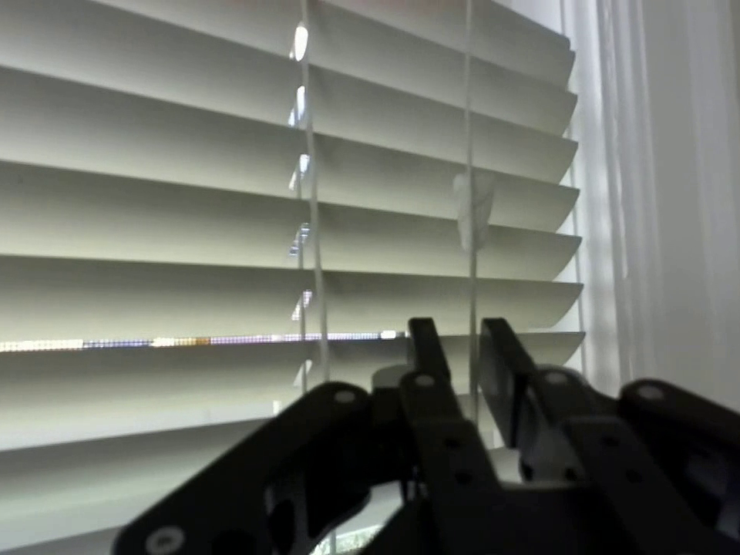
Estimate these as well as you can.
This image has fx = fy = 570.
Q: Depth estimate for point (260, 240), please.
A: roughly 7.0 inches
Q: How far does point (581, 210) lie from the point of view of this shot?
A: roughly 9.6 inches
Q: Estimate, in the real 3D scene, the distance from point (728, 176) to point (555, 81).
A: roughly 4.1 inches
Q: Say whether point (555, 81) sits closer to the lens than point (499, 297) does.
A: nope
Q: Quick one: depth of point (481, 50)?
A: roughly 8.9 inches
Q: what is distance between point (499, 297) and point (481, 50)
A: roughly 3.9 inches
